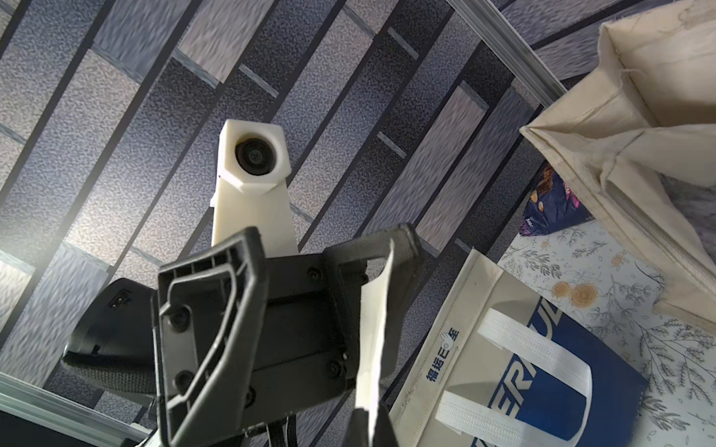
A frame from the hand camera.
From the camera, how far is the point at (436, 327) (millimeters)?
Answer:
~309 mm.
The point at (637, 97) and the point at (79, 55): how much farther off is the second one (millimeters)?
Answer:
~231 mm.
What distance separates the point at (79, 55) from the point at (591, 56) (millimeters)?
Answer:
~833 mm.
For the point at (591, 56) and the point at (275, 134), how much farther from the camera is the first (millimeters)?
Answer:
~376 mm.
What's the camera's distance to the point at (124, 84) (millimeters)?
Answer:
~547 mm.
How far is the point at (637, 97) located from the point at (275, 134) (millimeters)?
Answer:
~327 mm.
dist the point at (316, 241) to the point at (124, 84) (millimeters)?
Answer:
~398 mm.
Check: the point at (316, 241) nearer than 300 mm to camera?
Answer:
No.
